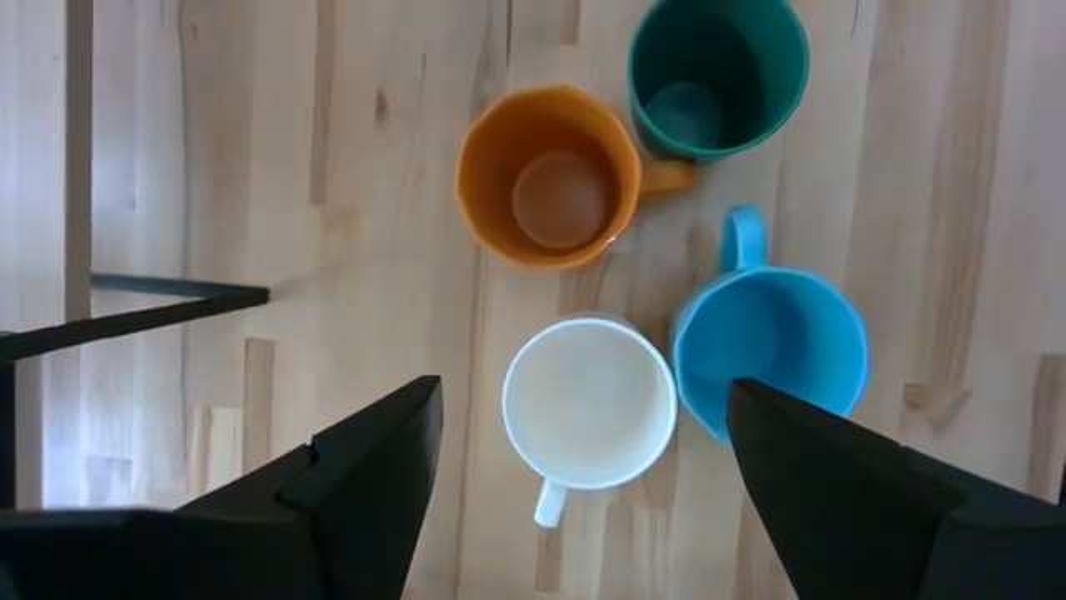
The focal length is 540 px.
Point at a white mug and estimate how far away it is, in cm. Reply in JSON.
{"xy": [590, 394], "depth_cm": 29.4}
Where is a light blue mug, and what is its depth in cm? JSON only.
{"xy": [768, 325], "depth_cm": 33.6}
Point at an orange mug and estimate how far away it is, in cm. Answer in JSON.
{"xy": [553, 177], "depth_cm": 34.3}
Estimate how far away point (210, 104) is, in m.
0.370
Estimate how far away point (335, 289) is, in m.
0.371
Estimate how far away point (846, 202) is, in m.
0.331
